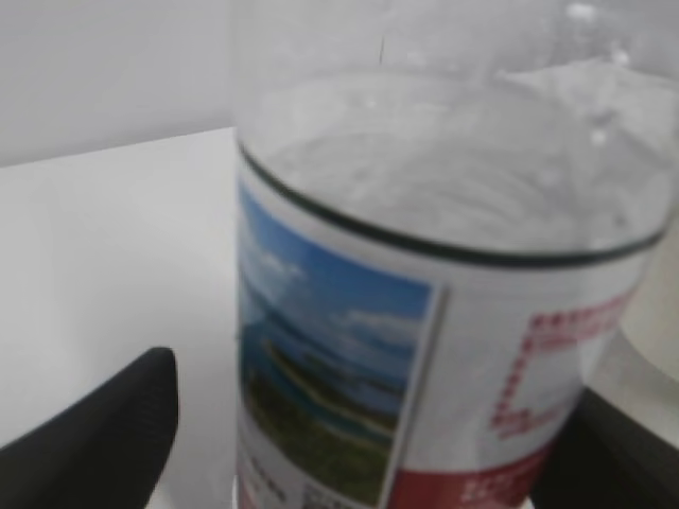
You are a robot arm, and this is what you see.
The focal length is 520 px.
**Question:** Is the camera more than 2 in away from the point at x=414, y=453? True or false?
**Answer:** True.

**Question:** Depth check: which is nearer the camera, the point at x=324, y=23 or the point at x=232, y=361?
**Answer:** The point at x=232, y=361.

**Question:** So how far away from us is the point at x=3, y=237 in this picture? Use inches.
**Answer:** Approx. 9.7 in.

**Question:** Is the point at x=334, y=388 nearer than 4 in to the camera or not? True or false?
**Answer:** True.

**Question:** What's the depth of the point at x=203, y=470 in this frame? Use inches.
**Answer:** Approx. 6.2 in.

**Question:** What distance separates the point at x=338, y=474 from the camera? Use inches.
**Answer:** Approx. 2.9 in.

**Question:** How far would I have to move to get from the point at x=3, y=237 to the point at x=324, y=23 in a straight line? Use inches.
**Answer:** Approx. 10.9 in.

